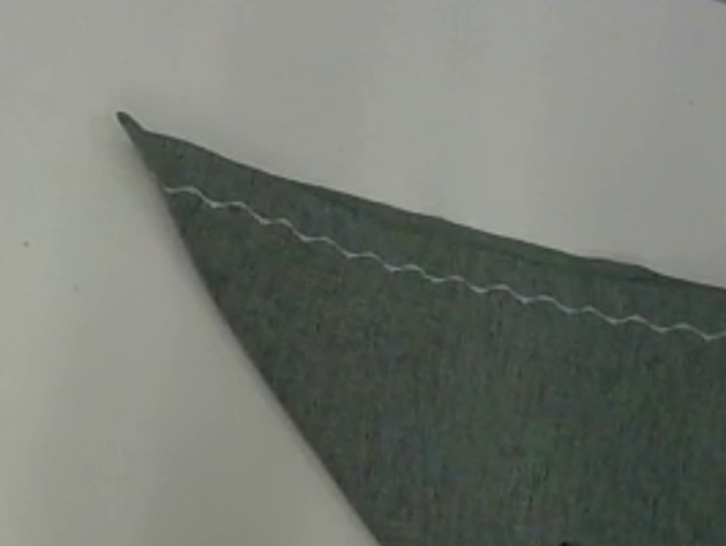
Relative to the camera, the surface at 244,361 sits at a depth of 0.470 m.
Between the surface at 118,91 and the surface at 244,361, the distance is 0.139 m.
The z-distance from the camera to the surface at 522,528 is 0.482 m.
